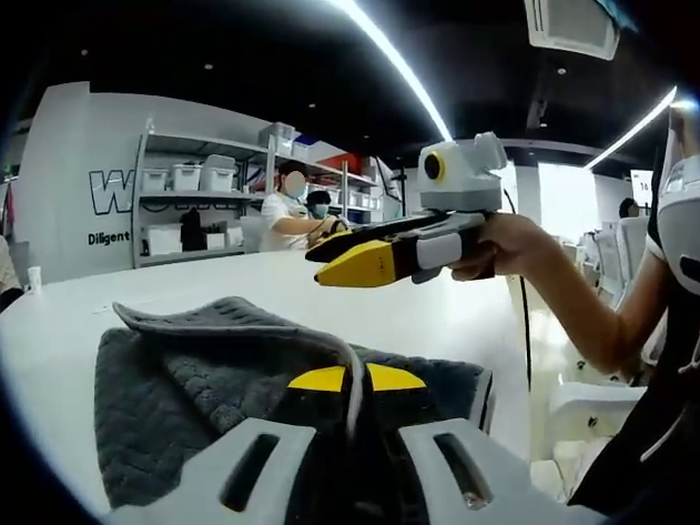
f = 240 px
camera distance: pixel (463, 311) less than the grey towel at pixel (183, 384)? no
